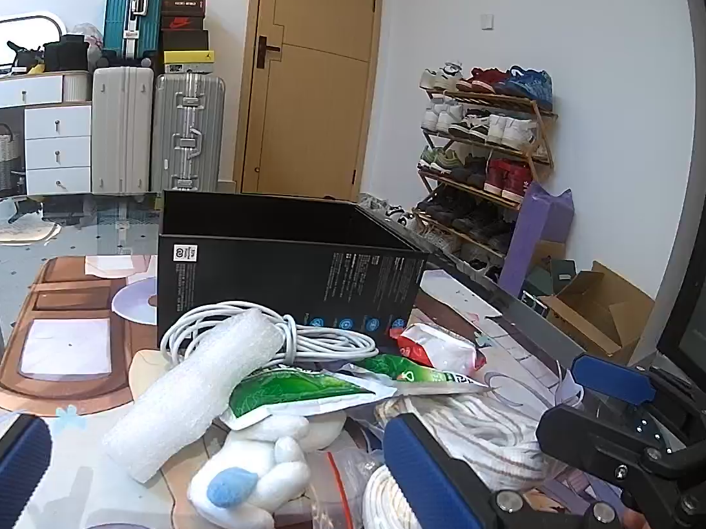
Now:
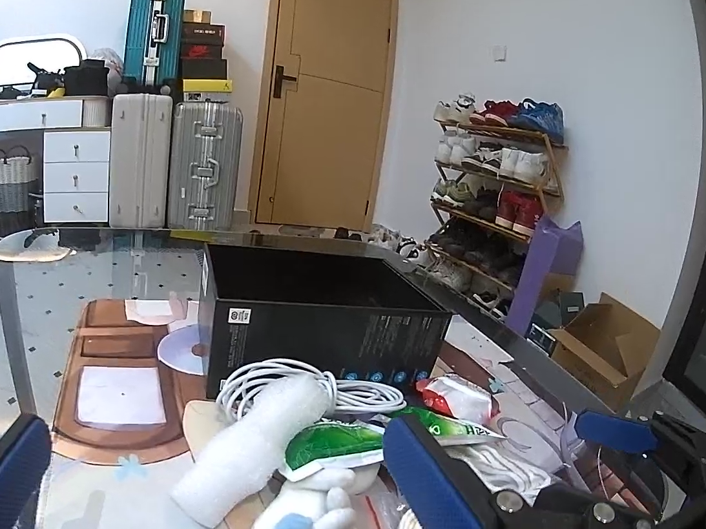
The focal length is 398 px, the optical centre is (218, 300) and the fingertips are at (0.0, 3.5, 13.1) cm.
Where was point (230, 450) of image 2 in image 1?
[165, 395]
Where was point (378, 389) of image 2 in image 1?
[347, 336]
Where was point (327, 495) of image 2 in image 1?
[274, 447]
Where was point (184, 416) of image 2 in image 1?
[131, 365]
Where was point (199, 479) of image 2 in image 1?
[132, 427]
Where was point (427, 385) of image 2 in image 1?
[403, 332]
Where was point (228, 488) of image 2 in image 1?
[163, 437]
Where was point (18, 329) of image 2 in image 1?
out of view
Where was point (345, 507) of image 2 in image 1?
[296, 461]
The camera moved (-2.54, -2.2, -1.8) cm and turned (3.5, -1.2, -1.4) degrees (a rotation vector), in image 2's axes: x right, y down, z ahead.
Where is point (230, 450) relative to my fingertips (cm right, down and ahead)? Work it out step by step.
Match in image 1: (165, 395)
Lens distortion: small
Corrected for the turn = (165, 395) rotated by (-3.5, 1.2, 1.4) degrees = (170, 420)
Disparity in x = 170 - 230 = -60 px
Pixels from centre = 170 - 218 = -48 px
Depth = (focal length * move right - pixels from centre * move ahead) / disparity = (398 * (-2.54) - (-48) * (-1.8)) / (-60) = (-1010.92 - 86.4) / (-60) = -1097.32 / (-60) = 18.3 cm
Right of the camera ~ 0.6 cm
Down from the camera ~ 7.3 cm
Offset = (right, down, depth) - fingertips = (0.6, 7.3, 18.3) - (0.0, 3.5, 13.1) = (0.6, 3.8, 5.2) cm
Between the fingers? no
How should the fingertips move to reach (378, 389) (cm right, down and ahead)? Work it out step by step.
Match in image 1: (347, 336)
Lens distortion: too large to triangulate
Depth ~ 25.8 cm
Right of the camera ~ 11.3 cm
Down from the camera ~ 6.3 cm
Offset = (right, down, depth) - fingertips = (11.3, 6.3, 25.8) - (0.0, 3.5, 13.1) = (11.3, 2.8, 12.7) cm
Between the fingers? no
